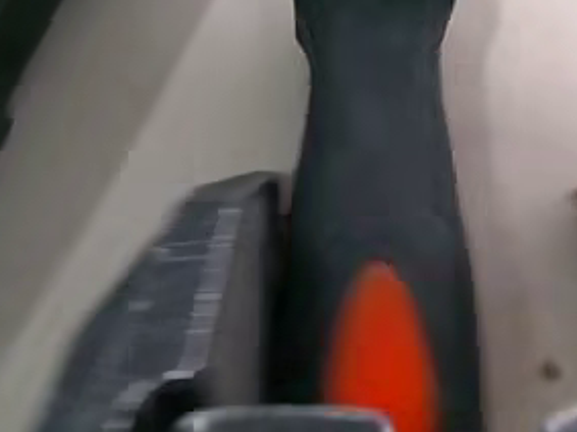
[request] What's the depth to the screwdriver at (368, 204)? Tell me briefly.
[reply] 8.6 centimeters, roughly.
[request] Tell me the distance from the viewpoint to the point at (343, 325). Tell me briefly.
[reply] It's roughly 8.1 centimeters from the lens.
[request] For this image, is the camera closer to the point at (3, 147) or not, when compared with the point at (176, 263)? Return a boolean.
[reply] False
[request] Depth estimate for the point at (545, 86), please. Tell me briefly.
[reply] Depth: 10.7 centimeters.
